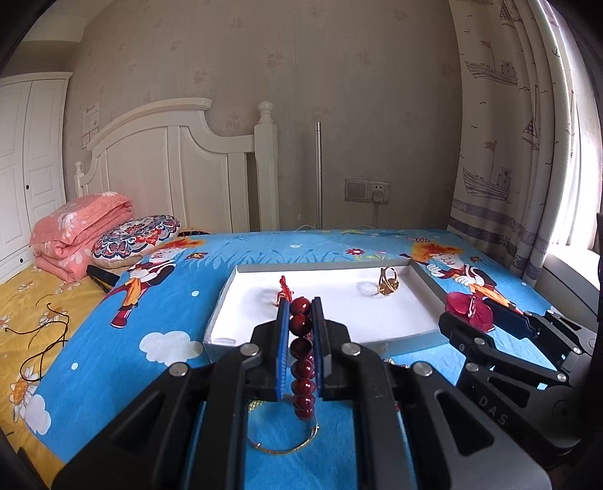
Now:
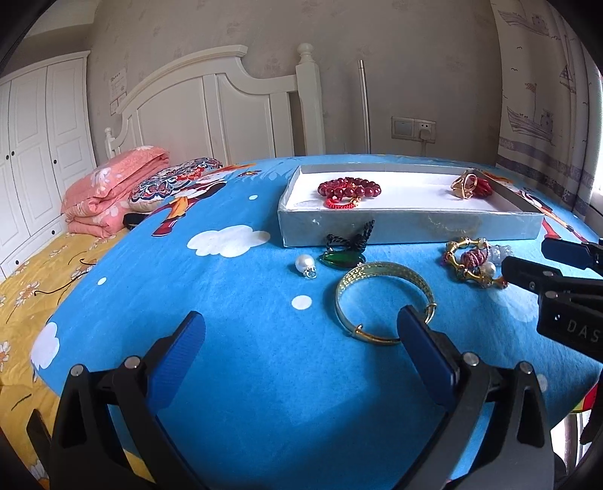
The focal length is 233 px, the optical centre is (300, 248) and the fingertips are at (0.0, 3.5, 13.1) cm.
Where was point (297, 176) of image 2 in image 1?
[232, 278]
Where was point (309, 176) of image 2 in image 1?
[244, 276]
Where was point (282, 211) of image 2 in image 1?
[206, 343]
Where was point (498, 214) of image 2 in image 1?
[404, 338]
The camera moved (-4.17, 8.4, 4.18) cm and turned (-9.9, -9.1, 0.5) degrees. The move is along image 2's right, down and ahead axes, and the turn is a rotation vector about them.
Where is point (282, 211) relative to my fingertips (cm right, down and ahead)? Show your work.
In image 1: (206, 343)
Lens distortion: too large to triangulate
Depth by eye: about 17.9 cm
Right of the camera = (x - centre x) * depth / focal length = (282 - 300) * 17.9 / 233 = -1.4 cm
Down from the camera = (y - centre y) * depth / focal length = (211 - 248) * 17.9 / 233 = -2.8 cm
From the fingertips = (right, down, depth) - fingertips = (-1.4, -2.8, 17.9) - (0.0, 3.5, 13.1) = (-1.4, -6.3, 4.8) cm
Would closing now pinch that exact spot? no
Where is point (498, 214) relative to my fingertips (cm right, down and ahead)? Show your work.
In image 1: (404, 338)
Lens distortion: too large to triangulate
Depth by eye: about 15.6 cm
Right of the camera: about 18.3 cm
Down from the camera: about -3.1 cm
From the fingertips = (right, down, depth) - fingertips = (18.3, -3.1, 15.6) - (0.0, 3.5, 13.1) = (18.3, -6.6, 2.5) cm
Would closing now pinch that exact spot? no
